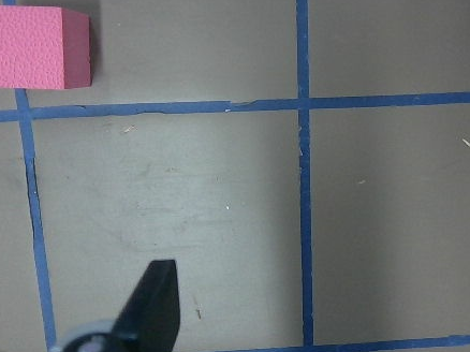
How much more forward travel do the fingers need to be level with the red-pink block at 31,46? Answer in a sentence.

For the fingertips to be even with the red-pink block at 31,46, the arm must advance 21.7 cm.

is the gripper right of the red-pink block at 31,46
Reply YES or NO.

YES.

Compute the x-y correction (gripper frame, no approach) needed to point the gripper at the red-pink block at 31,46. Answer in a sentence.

To center the red-pink block at 31,46 on the tool axis, the gripper moves 20.5 cm left and 6.8 cm up.

